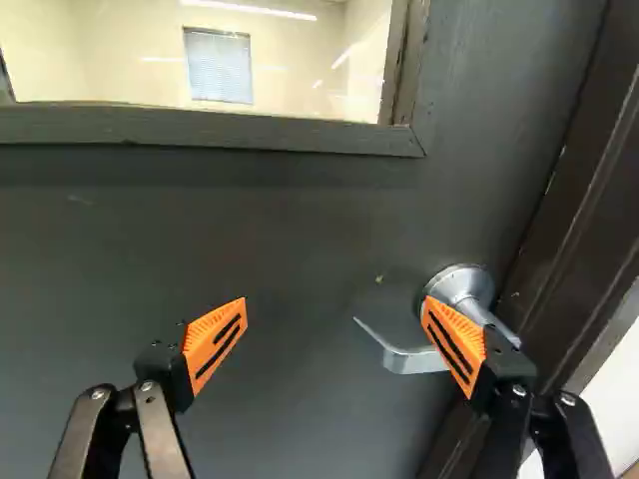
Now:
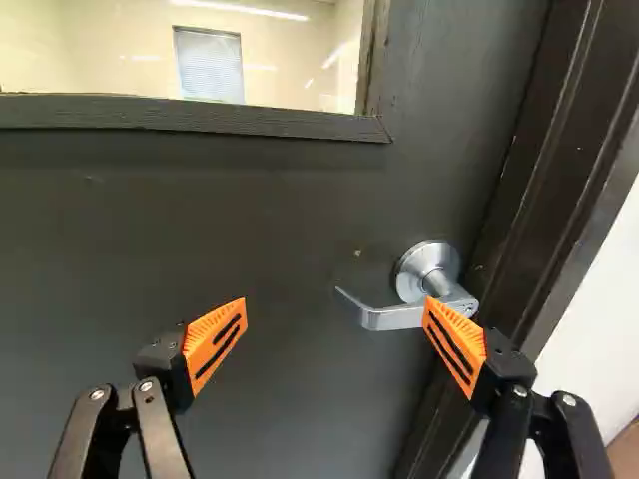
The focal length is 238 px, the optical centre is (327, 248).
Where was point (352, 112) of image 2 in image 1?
[377, 119]
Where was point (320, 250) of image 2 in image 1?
[338, 276]
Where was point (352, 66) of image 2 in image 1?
[380, 67]
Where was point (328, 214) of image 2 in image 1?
[348, 236]
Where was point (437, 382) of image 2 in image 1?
[458, 411]
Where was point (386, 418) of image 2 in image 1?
[402, 447]
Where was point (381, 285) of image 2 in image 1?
[404, 313]
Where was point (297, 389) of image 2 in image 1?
[307, 420]
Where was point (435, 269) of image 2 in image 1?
[467, 298]
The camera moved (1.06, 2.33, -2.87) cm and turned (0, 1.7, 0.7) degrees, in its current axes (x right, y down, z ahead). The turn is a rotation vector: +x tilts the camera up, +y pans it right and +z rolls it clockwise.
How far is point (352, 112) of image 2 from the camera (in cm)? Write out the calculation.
In image 1: (377, 119)
Lens distortion: small
Corrected for the turn = (377, 119) rotated by (0, -1.7, -0.7) degrees = (368, 119)
Parallax in x = 368 − 352 = 16 px
Pixels from centre = 368 − 327 = 41 px
Depth = (focal length × move right − pixels from centre × move ahead) ÷ parallax = (238 × 1.06 − 41 × (-2.87)) ÷ 16 = (252.28 − (-117.67)) ÷ 16 = 369.95 ÷ 16 = 23.1 cm
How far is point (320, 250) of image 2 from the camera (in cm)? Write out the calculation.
In image 1: (338, 276)
Lens distortion: small
Corrected for the turn = (338, 276) rotated by (0, -1.7, -0.7) degrees = (331, 276)
Parallax in y = 276 − 250 = 26 px
Pixels from centre = 276 − 248 = 28 px
Depth = (focal length × move down − pixels from centre × move ahead) ÷ parallax = (238 × 2.33 − 28 × (-2.87)) ÷ 26 = (554.54 − (-80.36)) ÷ 26 = 634.9 ÷ 26 = 24.4 cm
